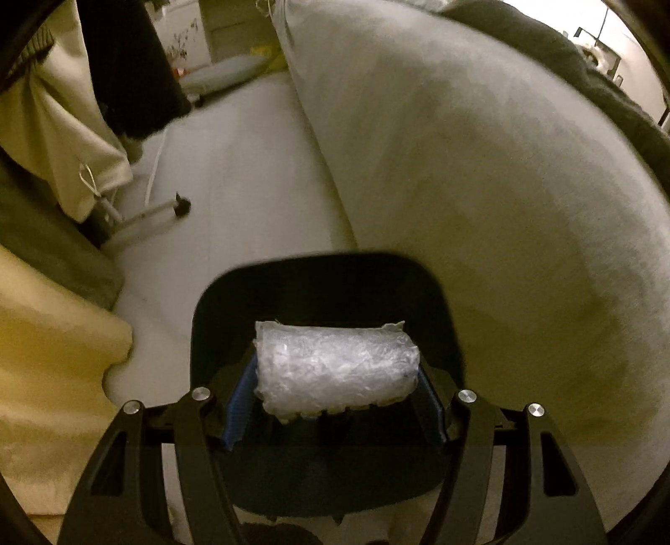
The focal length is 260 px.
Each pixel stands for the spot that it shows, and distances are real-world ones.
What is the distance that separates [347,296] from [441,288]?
0.083 meters

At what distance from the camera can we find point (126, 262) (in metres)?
0.529

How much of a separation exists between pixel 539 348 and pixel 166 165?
0.974 metres

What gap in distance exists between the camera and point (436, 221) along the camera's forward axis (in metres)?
0.199

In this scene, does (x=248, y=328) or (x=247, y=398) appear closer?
(x=247, y=398)

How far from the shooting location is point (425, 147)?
193 millimetres

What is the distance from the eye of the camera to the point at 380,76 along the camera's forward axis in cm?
23.2

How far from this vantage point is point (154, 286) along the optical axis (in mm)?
509

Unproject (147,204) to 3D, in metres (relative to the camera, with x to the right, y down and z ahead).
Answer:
(-0.508, -0.197, 0.546)

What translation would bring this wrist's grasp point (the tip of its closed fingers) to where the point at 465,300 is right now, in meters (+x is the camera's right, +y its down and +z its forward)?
(0.102, -0.017, 0.049)

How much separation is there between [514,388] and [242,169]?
748 mm

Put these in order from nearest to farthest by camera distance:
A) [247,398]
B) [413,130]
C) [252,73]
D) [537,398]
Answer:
[247,398] < [537,398] < [413,130] < [252,73]

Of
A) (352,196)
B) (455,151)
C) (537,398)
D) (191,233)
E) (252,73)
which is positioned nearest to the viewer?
(537,398)

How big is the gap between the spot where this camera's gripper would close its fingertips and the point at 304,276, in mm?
101

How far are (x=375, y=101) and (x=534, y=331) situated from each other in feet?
0.949

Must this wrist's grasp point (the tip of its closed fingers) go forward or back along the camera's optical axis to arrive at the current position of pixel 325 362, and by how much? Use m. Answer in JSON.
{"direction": "back", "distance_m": 0.042}

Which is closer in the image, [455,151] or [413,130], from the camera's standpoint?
[455,151]

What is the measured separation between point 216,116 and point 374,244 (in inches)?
34.87

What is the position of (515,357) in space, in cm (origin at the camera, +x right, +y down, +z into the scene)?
(11.8, 5.2, 13.1)

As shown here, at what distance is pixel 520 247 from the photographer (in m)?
0.126

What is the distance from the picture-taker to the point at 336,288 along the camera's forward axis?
0.225 meters

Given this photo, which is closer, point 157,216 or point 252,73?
point 157,216

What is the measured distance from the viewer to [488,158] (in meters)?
0.139

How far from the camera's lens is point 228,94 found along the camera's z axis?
0.857 meters

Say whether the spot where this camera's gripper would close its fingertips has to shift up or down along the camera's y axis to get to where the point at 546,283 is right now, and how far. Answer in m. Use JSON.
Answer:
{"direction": "up", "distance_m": 0.031}

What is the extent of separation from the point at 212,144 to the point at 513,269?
34.83 inches

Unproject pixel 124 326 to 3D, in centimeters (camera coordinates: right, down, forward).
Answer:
(-47.9, 11.4, 43.9)
